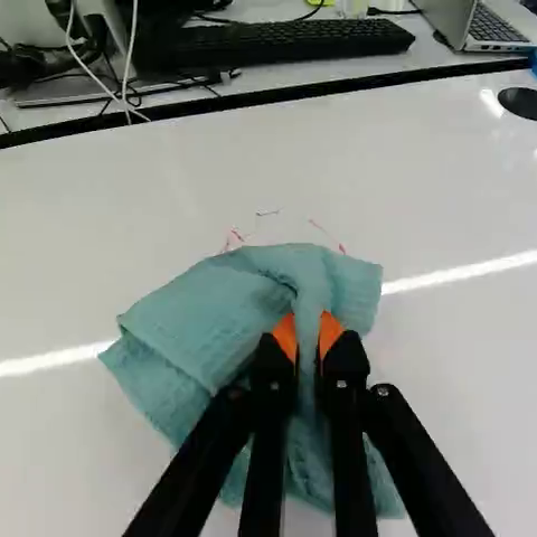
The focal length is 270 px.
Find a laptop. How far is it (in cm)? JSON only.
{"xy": [460, 19], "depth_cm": 41.2}
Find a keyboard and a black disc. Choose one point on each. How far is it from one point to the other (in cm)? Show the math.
Keyboard: pixel (229, 45), depth ≈ 39.5 cm
Black disc: pixel (527, 103), depth ≈ 37.7 cm
Difference in the image plane ≈ 44.5 cm
Depth difference = 39.5 - 37.7 = 1.8 cm
Total distance = √(difference in the image plane² + depth difference²) = √(44.5² + 1.8²) = 44.5 cm
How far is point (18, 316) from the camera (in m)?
0.221
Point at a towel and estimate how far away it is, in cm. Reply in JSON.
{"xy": [189, 335], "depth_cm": 16.8}
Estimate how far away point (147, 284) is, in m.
0.239
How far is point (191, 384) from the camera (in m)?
0.158
